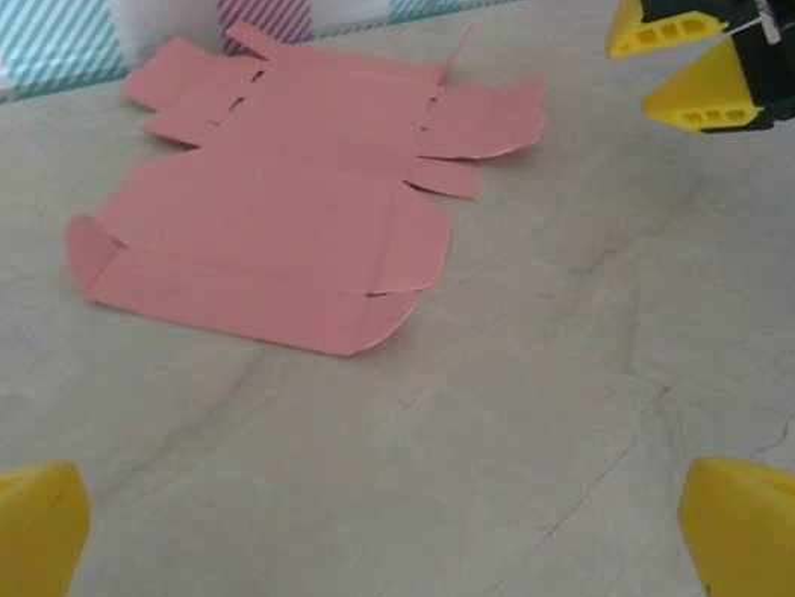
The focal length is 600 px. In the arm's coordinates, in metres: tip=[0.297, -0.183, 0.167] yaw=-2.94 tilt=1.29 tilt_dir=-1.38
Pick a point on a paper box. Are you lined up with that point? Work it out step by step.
Paper box: pixel (282, 226)
Where the gripper would land if lowered vertically: below the image
Offset right in the image ≈ -0.052 m
Offset up in the image ≈ 0.241 m
Image right, in the arm's axes = (cos(yaw), sin(yaw)) = (cos(-2.94), sin(-2.94)) = (-0.980, -0.200)
Image up, in the arm's axes = (-sin(yaw), cos(yaw)) = (0.200, -0.980)
Move = offset right × image right + offset up × image up = -0.052 × (-0.980, -0.200) + 0.241 × (0.200, -0.980) = (0.099, -0.226) m
New position = tip + move = (0.297, -0.183) + (0.099, -0.226) = (0.396, -0.409) m
Distance to move = √(0.099² + (-0.226)²) = 0.247 m
Lined up (within 0.02 m)? 0.247 ≥ 0.02, so no
